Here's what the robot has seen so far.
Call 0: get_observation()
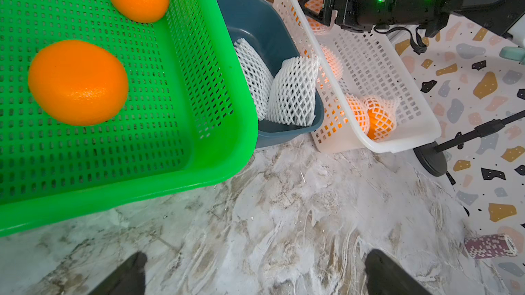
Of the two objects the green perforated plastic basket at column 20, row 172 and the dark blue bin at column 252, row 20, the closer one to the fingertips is the green perforated plastic basket.
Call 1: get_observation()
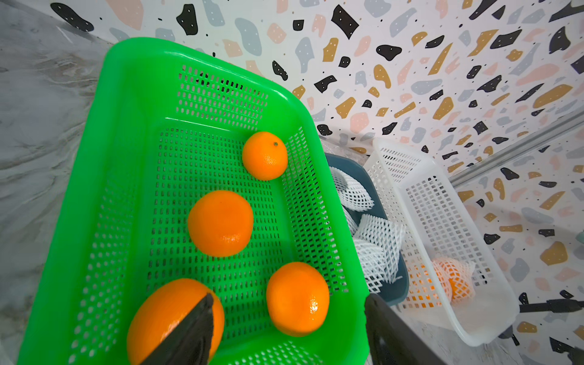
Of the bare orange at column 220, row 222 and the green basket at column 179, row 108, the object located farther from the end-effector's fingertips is the green basket.
